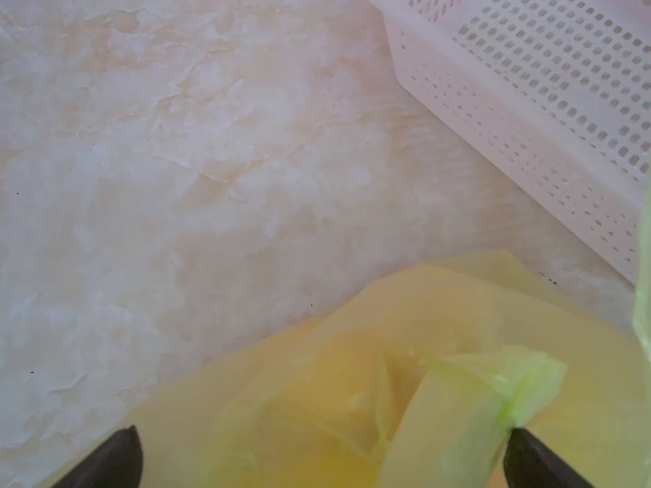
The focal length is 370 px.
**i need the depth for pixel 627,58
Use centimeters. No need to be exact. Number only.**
32

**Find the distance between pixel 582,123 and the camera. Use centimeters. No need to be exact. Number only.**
30

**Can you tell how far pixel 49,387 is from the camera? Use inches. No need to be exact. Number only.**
11

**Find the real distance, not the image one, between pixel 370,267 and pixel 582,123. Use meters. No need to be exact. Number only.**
0.21

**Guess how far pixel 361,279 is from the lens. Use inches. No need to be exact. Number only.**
11

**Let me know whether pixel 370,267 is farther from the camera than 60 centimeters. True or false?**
False

